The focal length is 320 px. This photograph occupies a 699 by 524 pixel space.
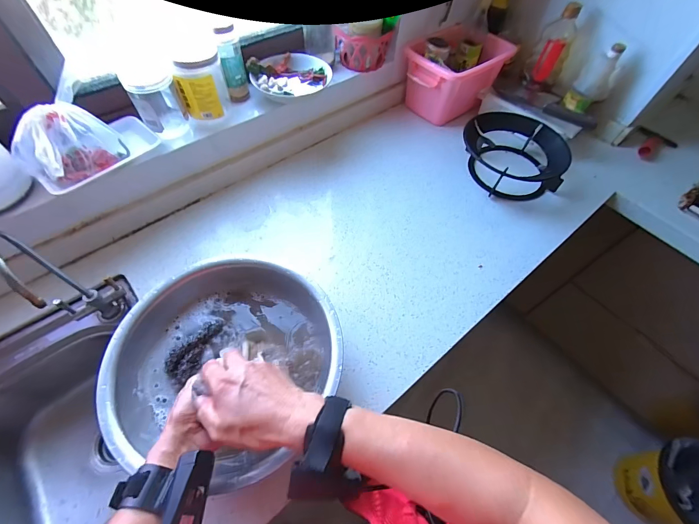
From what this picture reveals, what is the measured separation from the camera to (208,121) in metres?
0.662

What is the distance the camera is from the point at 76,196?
0.572m

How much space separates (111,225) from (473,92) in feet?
3.007

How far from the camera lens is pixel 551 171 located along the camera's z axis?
2.324ft

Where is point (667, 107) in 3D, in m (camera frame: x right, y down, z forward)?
(1.012, -0.493, 1.014)

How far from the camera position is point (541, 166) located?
2.535ft

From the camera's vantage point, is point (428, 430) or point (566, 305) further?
point (566, 305)

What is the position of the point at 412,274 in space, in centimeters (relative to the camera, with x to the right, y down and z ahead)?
(12.6, 2.5, 63.3)

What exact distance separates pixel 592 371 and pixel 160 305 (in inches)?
56.34

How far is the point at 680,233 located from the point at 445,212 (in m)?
0.538

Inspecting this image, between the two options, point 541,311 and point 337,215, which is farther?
point 541,311

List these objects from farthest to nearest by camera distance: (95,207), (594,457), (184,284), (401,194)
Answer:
(594,457) → (401,194) → (95,207) → (184,284)

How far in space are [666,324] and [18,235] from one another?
1.530 metres

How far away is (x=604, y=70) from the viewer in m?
0.752

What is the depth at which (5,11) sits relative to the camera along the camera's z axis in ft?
1.556

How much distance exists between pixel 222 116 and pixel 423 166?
479mm

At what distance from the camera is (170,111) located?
2.138 feet

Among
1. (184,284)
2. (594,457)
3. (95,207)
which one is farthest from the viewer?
(594,457)

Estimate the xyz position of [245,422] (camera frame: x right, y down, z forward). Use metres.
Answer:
(-0.099, 0.153, 0.305)

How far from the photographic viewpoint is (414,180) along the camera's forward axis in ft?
2.560

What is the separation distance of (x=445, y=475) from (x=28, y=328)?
715mm

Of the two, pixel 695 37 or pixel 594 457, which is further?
pixel 594 457

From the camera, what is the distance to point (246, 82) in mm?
697
